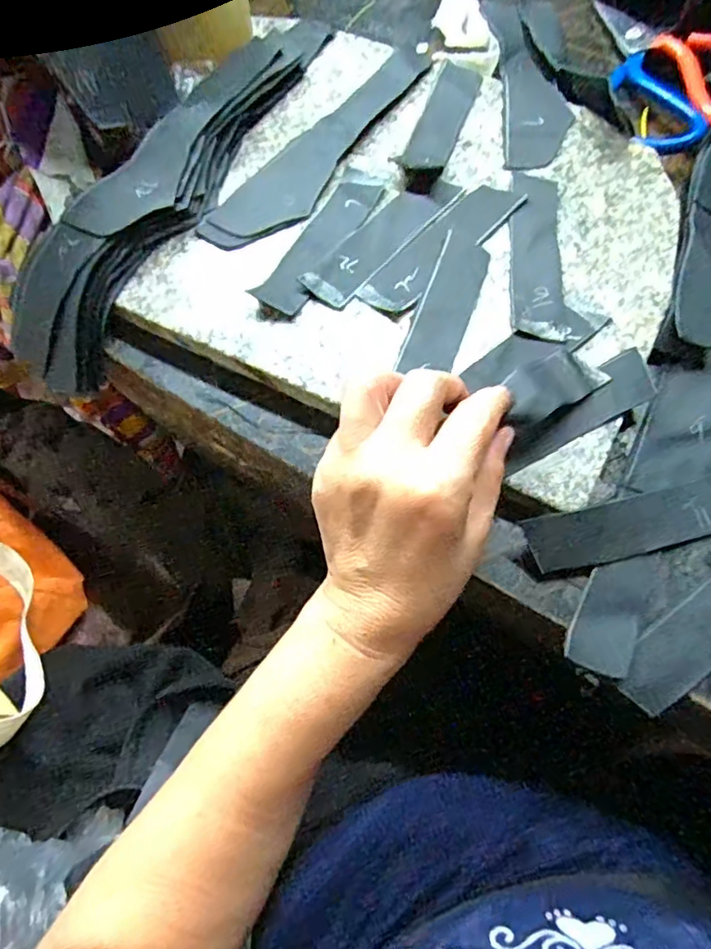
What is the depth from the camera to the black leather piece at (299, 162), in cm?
38.2
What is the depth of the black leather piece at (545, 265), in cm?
34.2
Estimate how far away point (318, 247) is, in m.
0.35
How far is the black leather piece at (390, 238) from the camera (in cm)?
35.5
